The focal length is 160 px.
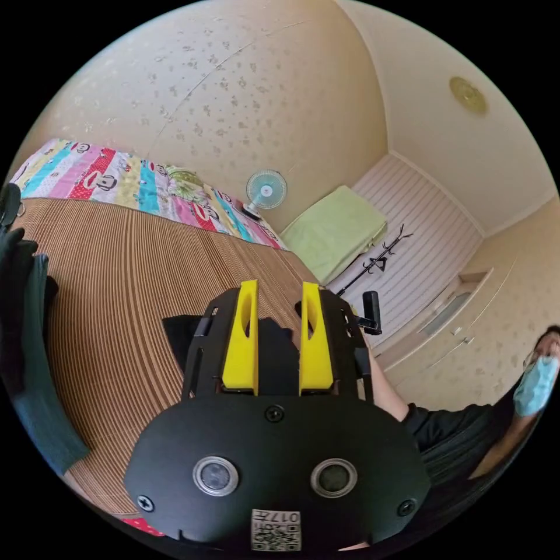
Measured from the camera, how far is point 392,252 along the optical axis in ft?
7.244

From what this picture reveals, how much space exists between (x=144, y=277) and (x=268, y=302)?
49.5cm

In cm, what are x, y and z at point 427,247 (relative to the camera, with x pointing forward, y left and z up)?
(200.5, -231.2, 61.8)

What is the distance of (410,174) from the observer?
2.024 m

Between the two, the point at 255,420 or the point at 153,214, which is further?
the point at 153,214

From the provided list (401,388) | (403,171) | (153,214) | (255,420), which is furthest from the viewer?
(403,171)

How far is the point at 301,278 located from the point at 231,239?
1.844 feet

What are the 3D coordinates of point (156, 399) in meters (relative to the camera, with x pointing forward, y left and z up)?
(0.204, 0.237, -0.210)

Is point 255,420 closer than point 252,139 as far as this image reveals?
Yes

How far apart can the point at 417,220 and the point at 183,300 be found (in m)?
3.198

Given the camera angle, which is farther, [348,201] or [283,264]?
[348,201]

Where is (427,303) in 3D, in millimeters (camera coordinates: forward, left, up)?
(2028, -2297, -282)

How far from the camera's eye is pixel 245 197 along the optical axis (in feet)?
5.456

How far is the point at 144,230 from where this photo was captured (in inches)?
17.43

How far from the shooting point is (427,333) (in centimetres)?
152.4

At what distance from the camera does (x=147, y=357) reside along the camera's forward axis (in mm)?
244

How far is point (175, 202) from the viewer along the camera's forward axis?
2.463ft

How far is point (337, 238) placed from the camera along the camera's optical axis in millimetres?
2246

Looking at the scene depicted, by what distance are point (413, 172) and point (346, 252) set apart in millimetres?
2198

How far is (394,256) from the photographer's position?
2.285 m

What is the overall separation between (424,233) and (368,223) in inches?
42.02

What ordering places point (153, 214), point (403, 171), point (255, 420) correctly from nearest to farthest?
point (255, 420) < point (153, 214) < point (403, 171)

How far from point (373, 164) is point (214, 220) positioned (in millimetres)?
3127
